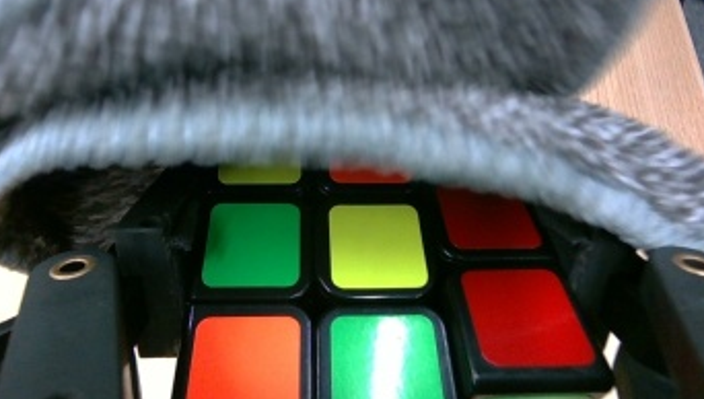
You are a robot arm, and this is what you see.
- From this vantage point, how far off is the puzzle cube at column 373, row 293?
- The camera's distance to the puzzle cube at column 373, row 293 comes out to 7.0 centimeters.
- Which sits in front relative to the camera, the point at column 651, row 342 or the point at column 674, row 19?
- Of the point at column 651, row 342 and the point at column 674, row 19, the one in front from the camera's view is the point at column 651, row 342.
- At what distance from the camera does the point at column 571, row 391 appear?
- Along the camera's viewing axis, the point at column 571, row 391 is 6.3 centimeters out.
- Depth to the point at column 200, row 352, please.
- Seen from the camera, the point at column 200, row 352 lies at a depth of 6.3 centimeters.
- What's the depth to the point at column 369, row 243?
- The distance from the camera to the point at column 369, row 243 is 7.5 centimeters.
